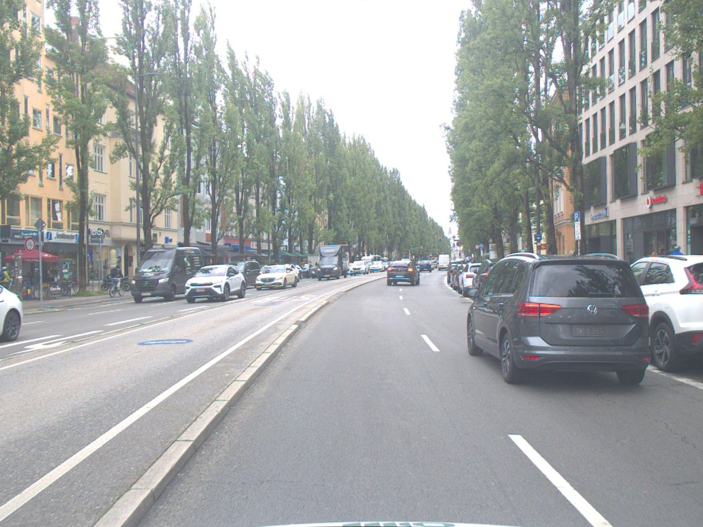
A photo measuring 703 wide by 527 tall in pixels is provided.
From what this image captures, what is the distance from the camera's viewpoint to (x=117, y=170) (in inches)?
2299

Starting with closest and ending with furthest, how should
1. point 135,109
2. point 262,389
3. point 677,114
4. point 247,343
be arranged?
point 262,389 → point 247,343 → point 677,114 → point 135,109

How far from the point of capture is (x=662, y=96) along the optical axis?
1823cm

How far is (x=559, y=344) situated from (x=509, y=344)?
3.92 feet

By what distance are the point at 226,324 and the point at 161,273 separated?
1925 centimetres

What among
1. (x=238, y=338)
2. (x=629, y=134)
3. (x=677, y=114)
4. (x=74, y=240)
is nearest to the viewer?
(x=238, y=338)

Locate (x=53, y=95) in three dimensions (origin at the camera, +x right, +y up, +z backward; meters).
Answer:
(-18.06, 9.70, -43.24)

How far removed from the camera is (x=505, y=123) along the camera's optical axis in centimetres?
3281

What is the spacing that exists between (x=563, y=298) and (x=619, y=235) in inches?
1644

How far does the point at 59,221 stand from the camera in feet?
167

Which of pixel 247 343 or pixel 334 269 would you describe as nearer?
pixel 247 343

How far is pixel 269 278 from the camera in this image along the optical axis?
45689 millimetres

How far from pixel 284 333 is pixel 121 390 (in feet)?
20.8

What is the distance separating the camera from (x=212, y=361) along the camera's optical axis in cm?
1054

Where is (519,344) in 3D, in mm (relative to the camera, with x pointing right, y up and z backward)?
(2044, -936, -8608)

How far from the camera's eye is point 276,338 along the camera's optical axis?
13512 millimetres

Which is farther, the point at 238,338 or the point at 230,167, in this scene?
the point at 230,167

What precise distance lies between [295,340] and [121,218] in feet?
158

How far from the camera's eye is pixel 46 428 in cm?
627

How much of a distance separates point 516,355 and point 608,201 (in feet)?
144

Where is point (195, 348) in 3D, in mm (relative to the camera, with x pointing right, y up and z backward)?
(-2670, -1381, -12178)

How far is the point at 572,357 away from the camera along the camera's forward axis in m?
8.11
